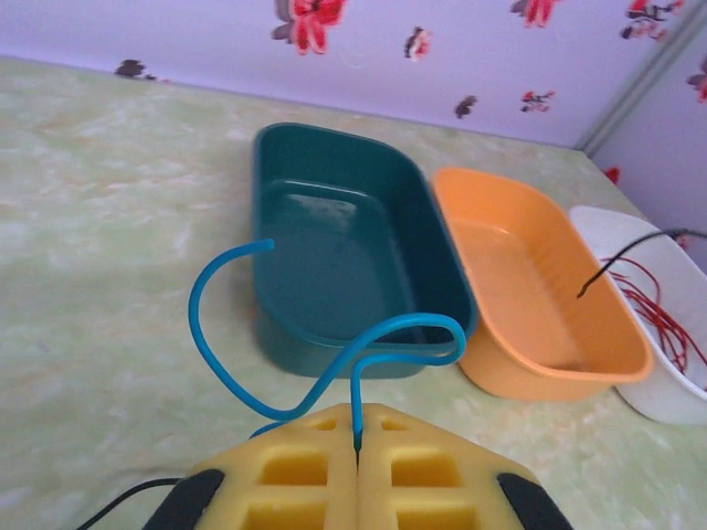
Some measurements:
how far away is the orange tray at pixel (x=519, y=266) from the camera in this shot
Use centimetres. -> 48.2 cm.
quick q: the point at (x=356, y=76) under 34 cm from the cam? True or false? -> False
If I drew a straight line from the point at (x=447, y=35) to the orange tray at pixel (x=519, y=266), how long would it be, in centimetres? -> Around 34.8 cm, point to point.
